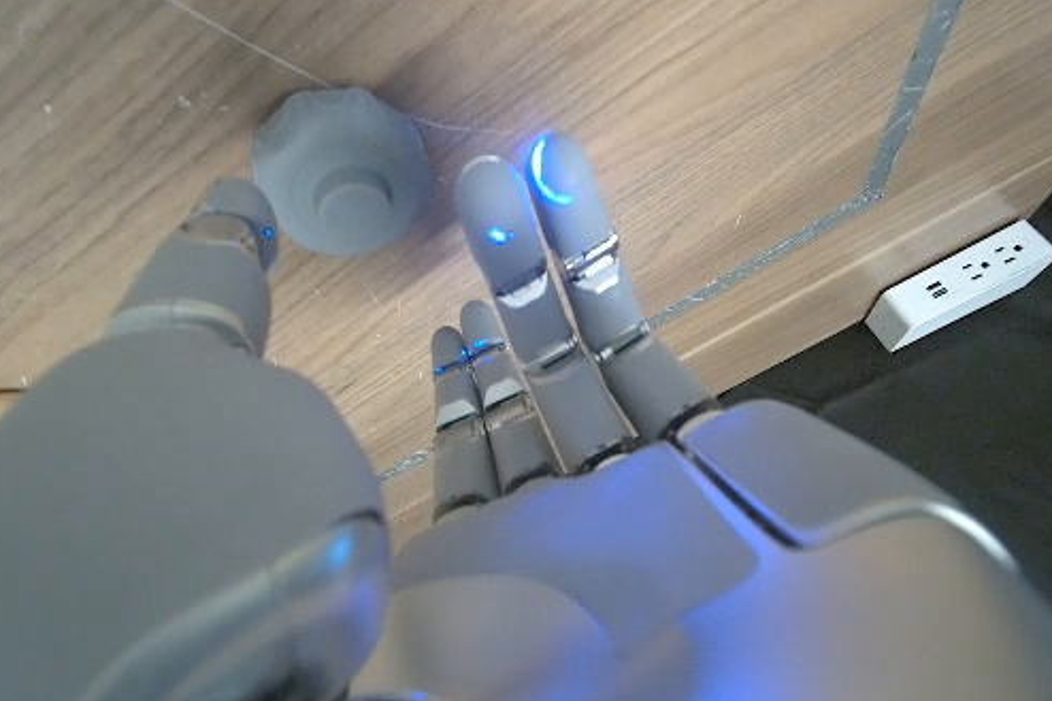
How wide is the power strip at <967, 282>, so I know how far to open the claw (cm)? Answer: ~5.4 cm
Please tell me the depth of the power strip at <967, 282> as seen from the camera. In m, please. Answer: ~0.464 m
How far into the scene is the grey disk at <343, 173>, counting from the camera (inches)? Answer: ~6.1 in
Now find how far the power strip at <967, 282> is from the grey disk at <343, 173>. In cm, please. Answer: ~58.3 cm
